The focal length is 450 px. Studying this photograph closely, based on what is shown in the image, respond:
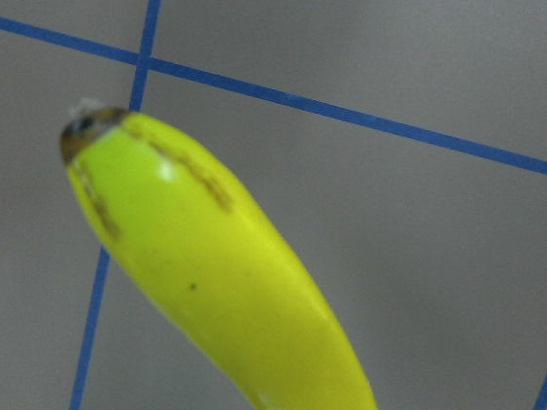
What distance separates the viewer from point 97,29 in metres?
0.375

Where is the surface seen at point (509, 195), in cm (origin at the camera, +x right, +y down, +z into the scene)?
(18.8, -0.7, 35.1)

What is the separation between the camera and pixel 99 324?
0.413 metres

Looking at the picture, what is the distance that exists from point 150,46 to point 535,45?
0.994ft

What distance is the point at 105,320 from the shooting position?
412mm

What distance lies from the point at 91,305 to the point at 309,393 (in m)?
0.344

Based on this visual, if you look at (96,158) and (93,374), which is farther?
(93,374)

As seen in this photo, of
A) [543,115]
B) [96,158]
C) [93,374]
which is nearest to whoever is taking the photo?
[96,158]

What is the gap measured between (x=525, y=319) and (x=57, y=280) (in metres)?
0.407

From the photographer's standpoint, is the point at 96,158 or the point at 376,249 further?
the point at 376,249

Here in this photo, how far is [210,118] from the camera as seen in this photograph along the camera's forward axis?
37.3 centimetres

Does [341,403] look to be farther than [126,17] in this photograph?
No

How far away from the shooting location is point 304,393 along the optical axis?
4.63 inches

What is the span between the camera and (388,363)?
0.383m

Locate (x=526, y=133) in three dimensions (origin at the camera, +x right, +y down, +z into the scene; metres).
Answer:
(0.197, -0.056, 0.343)

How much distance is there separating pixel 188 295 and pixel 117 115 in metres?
0.050

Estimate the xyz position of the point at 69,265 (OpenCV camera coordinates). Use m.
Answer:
(-0.183, 0.055, 0.409)

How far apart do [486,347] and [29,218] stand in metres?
0.413

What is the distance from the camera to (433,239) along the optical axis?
1.193ft

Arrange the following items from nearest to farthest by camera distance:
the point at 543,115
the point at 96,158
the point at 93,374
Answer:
the point at 96,158
the point at 543,115
the point at 93,374

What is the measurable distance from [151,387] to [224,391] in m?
0.069

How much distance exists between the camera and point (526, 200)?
13.77 inches

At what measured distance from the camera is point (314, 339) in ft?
0.381
